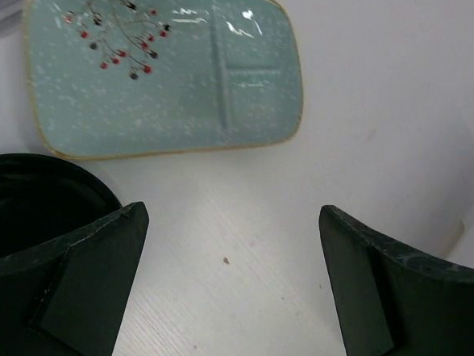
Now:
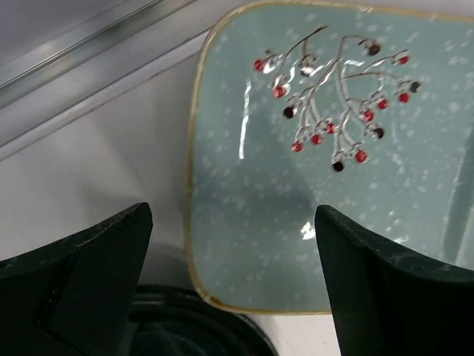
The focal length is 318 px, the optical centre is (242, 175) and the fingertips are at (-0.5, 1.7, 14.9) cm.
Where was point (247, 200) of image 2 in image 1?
[77, 99]
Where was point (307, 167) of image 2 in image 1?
[113, 78]
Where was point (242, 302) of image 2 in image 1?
[79, 154]
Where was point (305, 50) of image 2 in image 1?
[93, 10]
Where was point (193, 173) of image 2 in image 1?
[31, 73]
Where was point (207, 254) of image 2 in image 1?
[51, 127]
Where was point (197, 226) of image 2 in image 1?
[40, 107]
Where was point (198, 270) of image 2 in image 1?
[44, 134]
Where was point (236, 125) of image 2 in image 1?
[59, 53]
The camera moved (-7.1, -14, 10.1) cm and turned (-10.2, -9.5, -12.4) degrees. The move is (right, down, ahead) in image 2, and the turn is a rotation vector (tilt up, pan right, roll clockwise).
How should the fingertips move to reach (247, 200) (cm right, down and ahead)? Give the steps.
Match in image 1: (77, 99)
Lens distortion: small
With the camera's turn undone = (77, 99) rotated by (10.2, 9.5, 12.4) degrees = (156, 14)
Parallax in y = 14 - 200 = -186 px
Pixels from centre = 14 - 175 = -161 px
Depth = (focal length * move down - pixels from centre * move ahead) / parallax = (318 * (-14) - (-161) * 10.1) / (-186) = (-4452 - (-1626.1)) / (-186) = -2825.9 / (-186) = 15.2 cm
Right of the camera = (x - centre x) * depth / focal length = (247 - 242) * 15.2 / 318 = 0.2 cm
Down from the camera = (y - centre y) * depth / focal length = (200 - 175) * 15.2 / 318 = 1.2 cm
From the fingertips = (right, down, depth) - fingertips = (0.2, 1.2, 15.2) - (-0.5, 1.7, 14.9) = (0.7, -0.5, 0.3) cm
Between the fingers? maybe
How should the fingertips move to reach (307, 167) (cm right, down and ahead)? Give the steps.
Match in image 1: (113, 78)
Lens distortion: small
With the camera's turn undone = (113, 78) rotated by (10.2, 9.5, 12.4) degrees = (193, -3)
Parallax in y = -3 - 167 = -170 px
Pixels from centre = -3 - 175 = -178 px
Depth = (focal length * move down - pixels from centre * move ahead) / parallax = (318 * (-14) - (-178) * 10.1) / (-170) = (-4452 - (-1797.8)) / (-170) = -2654.2 / (-170) = 15.6 cm
Right of the camera = (x - centre x) * depth / focal length = (307 - 242) * 15.6 / 318 = 3.2 cm
Down from the camera = (y - centre y) * depth / focal length = (167 - 175) * 15.6 / 318 = -0.4 cm
From the fingertips = (right, down, depth) - fingertips = (3.2, -0.4, 15.6) - (-0.5, 1.7, 14.9) = (3.7, -2.1, 0.7) cm
Between the fingers? no
